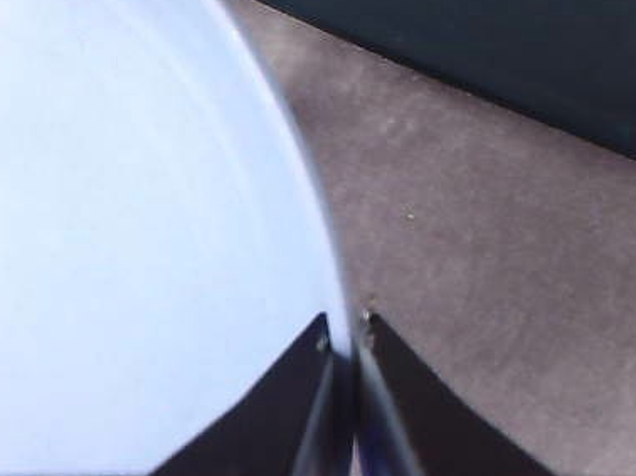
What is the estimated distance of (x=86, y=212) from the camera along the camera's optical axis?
167mm

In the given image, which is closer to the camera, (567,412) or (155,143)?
(155,143)

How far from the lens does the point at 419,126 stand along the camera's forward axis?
0.340m

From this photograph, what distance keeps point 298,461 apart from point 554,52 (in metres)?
0.281

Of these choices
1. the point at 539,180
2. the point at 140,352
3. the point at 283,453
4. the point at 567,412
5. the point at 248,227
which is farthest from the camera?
the point at 539,180

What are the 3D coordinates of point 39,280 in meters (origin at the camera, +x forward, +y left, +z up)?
(0.178, 0.064, -0.009)

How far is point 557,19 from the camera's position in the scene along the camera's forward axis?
0.327 m

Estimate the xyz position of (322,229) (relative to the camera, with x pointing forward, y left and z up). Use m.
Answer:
(0.114, -0.001, 0.001)

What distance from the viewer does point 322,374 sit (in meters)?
0.107

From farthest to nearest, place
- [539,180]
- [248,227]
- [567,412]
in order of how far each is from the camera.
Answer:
[539,180]
[567,412]
[248,227]

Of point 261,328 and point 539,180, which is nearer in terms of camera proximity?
point 261,328

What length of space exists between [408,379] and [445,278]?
0.222 metres

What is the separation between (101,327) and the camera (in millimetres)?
173

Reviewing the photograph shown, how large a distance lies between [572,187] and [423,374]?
9.09 inches

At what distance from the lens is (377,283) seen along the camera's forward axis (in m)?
0.331

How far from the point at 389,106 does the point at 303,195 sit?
0.793 ft

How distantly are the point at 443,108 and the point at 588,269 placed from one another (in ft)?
0.311

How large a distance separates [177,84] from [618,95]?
22.8 cm

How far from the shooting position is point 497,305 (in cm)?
31.4

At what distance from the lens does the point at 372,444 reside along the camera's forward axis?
0.109 metres

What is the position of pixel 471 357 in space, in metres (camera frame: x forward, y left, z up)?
(0.312, -0.063, -0.049)

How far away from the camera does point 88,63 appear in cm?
15.4

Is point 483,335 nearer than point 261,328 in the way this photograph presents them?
No
